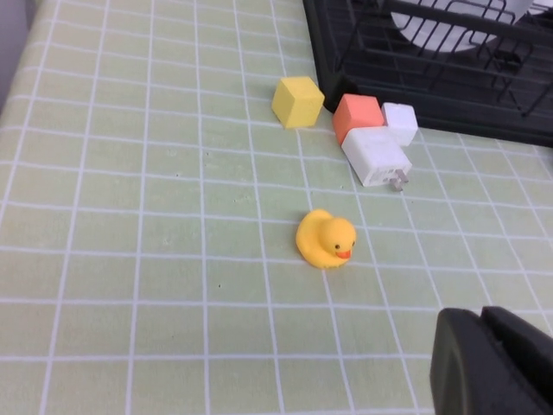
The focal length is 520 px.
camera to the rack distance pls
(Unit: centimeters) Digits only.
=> 62.0
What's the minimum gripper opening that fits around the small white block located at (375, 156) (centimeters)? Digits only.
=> 4.7
